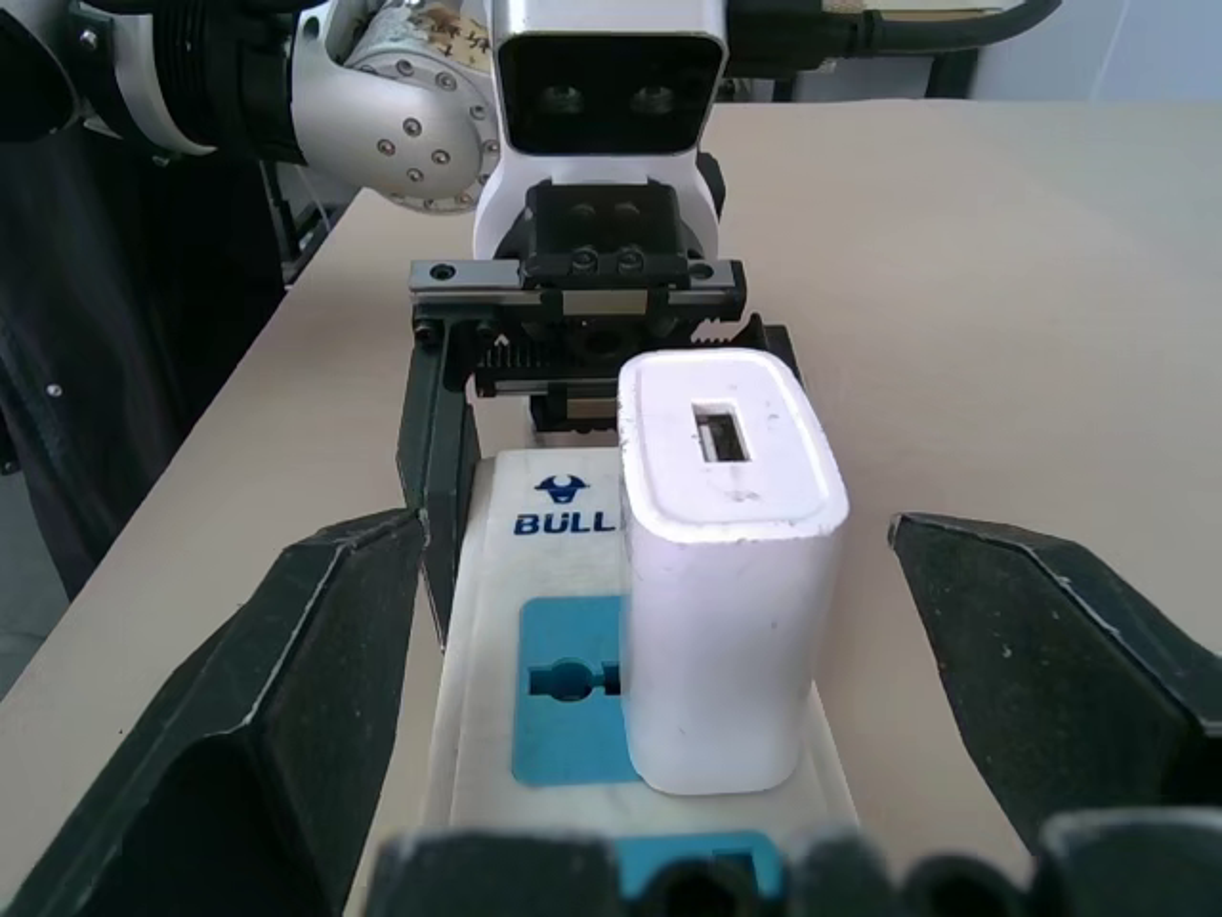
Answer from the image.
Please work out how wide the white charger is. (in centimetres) 2.2
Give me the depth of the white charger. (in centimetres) 7.9
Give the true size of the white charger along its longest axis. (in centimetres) 5.9
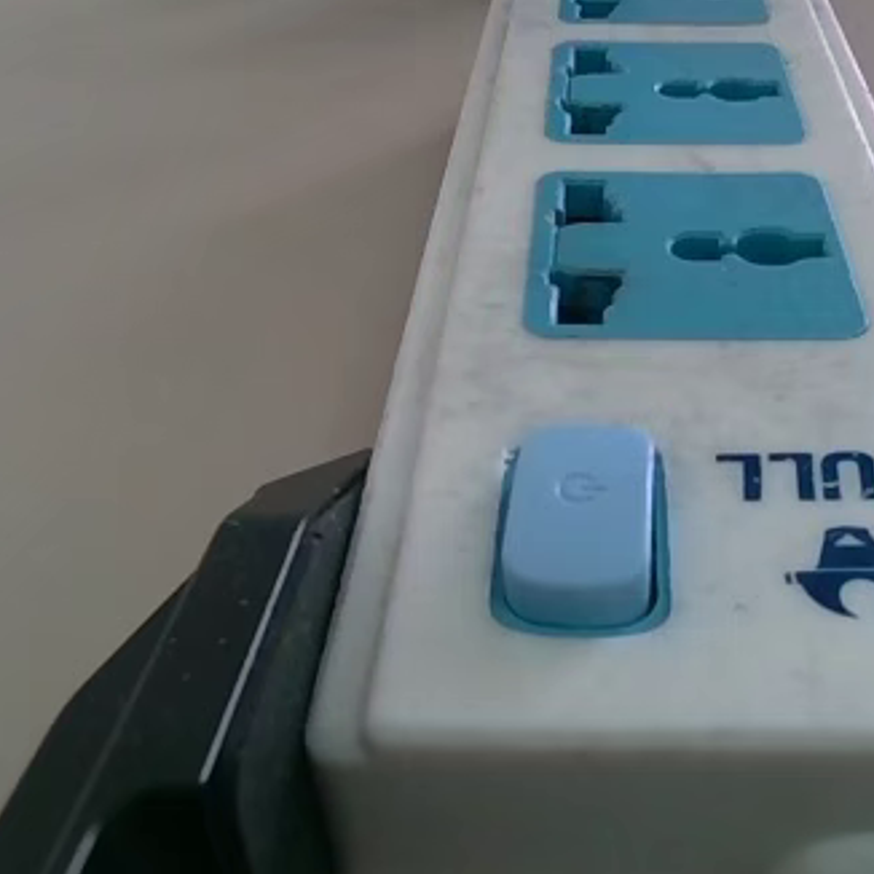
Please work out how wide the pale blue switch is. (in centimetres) 1.2
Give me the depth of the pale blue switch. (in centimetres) 7.5
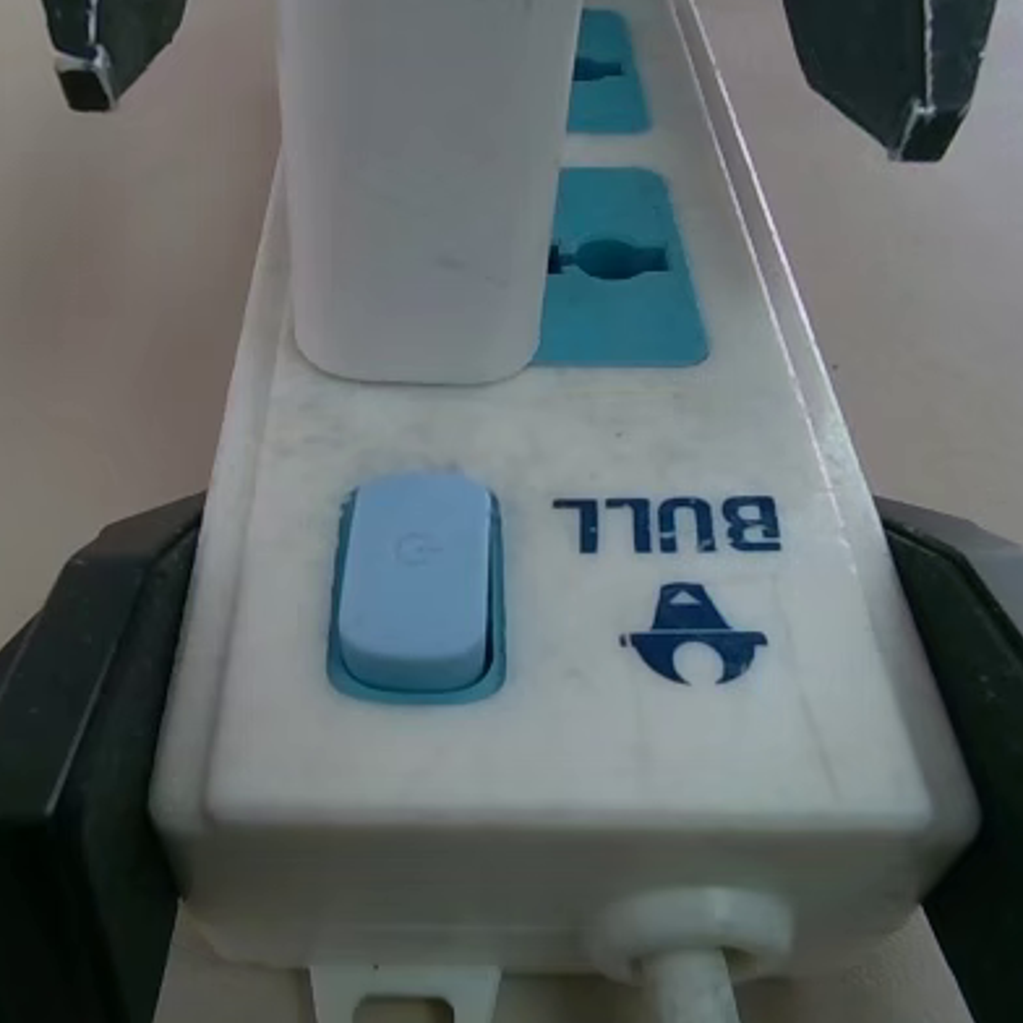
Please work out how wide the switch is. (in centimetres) 1.2
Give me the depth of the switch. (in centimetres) 7.9
